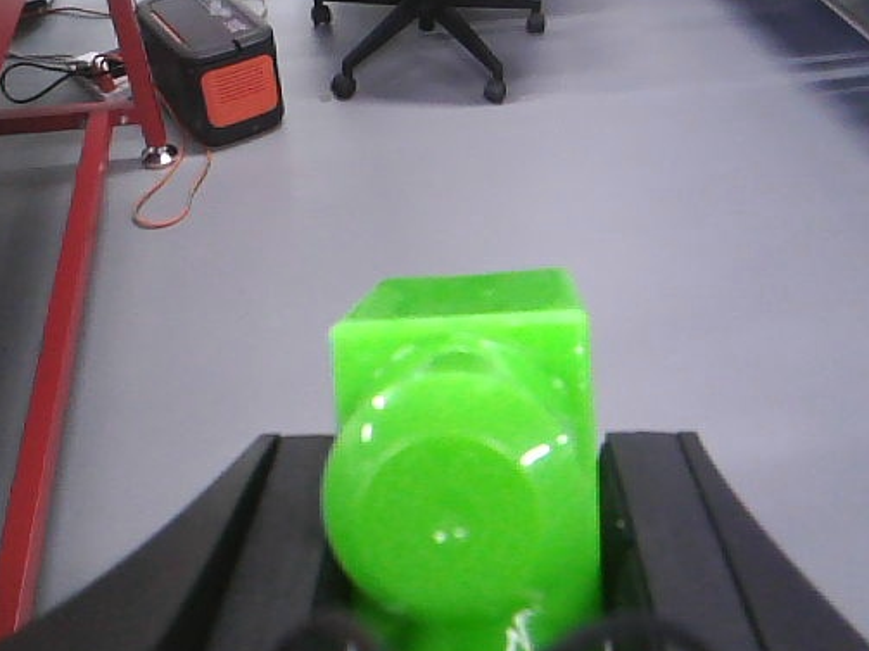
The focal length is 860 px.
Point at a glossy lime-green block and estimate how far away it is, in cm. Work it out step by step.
Location: (462, 487)
Edges: (325, 487), (596, 483)
Size in the image = sqrt((596 - 325)**2 + (487 - 483)**2) = 271 px
Physical size ~ 2.9 cm
Depth = focal length * physical size / size in the image = 860 * 2.9 / 271 = 9.2 cm
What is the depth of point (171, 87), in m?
1.93
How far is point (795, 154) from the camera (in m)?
1.99
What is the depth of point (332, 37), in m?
2.33
